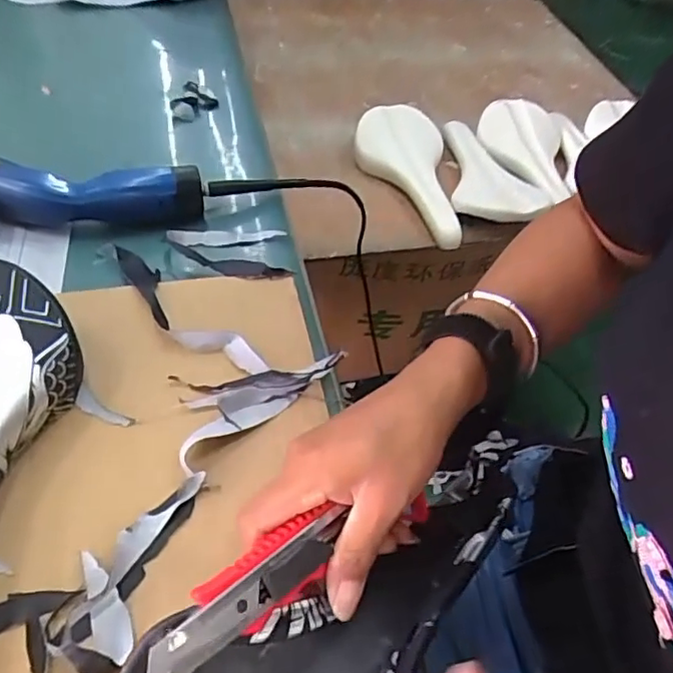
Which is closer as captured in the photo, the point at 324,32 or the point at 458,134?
the point at 458,134

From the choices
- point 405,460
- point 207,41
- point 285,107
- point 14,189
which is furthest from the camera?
point 285,107

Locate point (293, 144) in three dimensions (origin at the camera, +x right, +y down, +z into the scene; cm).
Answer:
(-6.8, -30.5, 94.2)

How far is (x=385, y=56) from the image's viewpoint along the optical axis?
1160 mm

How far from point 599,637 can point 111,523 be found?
31.1cm

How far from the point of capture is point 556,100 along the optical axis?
1.131m

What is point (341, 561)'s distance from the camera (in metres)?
0.278

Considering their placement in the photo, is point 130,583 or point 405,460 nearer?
point 405,460

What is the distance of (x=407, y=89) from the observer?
111.0cm

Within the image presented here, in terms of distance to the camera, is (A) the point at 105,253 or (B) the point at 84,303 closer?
(B) the point at 84,303

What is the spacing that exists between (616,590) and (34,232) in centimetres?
50.3

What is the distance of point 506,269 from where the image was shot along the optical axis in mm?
379

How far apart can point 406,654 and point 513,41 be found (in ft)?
4.298

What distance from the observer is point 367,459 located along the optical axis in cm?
27.7

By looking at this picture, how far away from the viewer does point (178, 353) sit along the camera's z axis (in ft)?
1.351

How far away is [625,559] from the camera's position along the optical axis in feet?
1.077

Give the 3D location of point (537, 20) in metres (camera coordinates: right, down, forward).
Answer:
(0.454, -0.714, 1.339)

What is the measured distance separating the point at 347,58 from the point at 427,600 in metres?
1.093

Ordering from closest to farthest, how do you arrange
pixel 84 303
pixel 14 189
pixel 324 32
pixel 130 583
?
pixel 130 583, pixel 84 303, pixel 14 189, pixel 324 32

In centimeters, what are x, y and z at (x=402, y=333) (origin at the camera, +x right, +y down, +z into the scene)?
(12.5, -0.5, 113.2)

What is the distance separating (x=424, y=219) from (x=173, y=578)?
659 mm

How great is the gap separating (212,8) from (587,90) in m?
0.735

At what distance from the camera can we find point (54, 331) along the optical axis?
36.2cm
